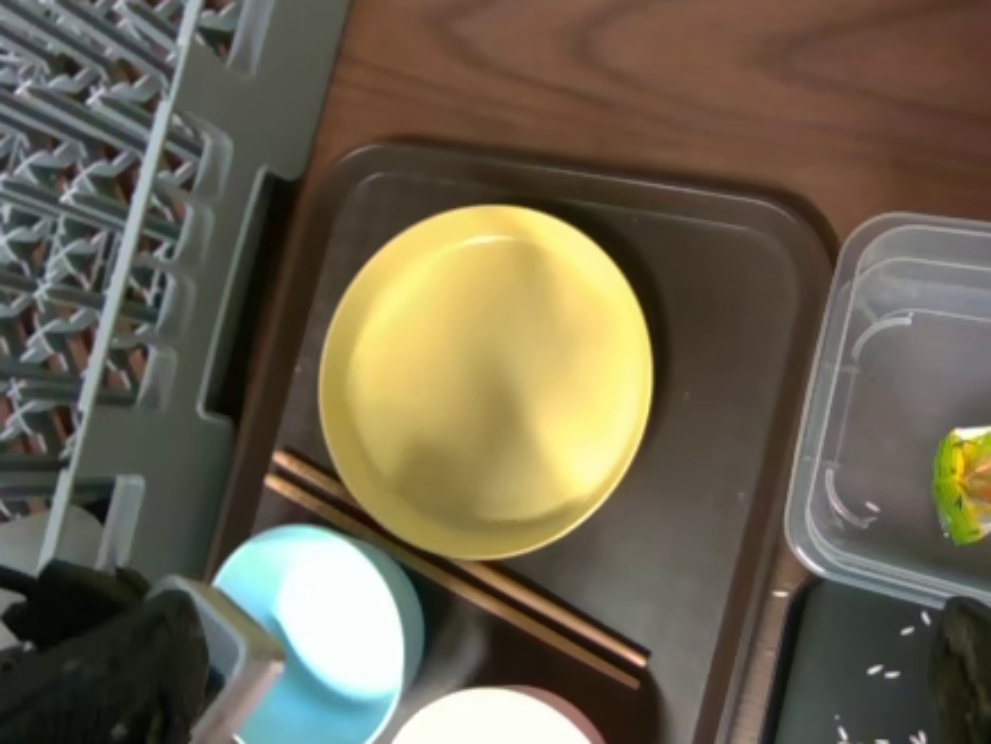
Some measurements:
How broad is the yellow plate? Reply in plain English.
About 18.5 cm.
